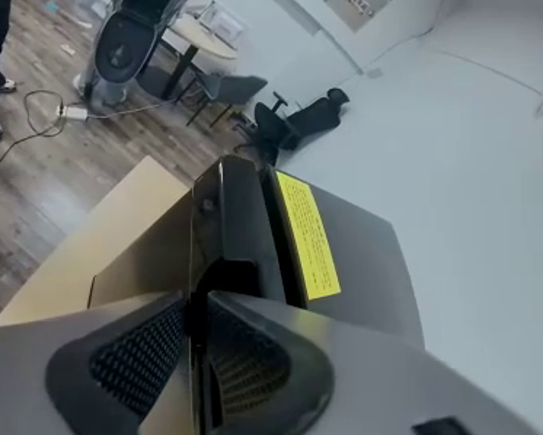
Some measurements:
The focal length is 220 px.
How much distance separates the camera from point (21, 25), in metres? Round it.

0.66 m

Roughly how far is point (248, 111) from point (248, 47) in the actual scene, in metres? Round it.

0.80 m

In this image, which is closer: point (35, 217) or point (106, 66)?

point (35, 217)

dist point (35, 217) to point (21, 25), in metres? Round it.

2.06 m

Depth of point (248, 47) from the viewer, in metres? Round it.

2.08 m

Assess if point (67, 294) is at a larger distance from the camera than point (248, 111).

nope

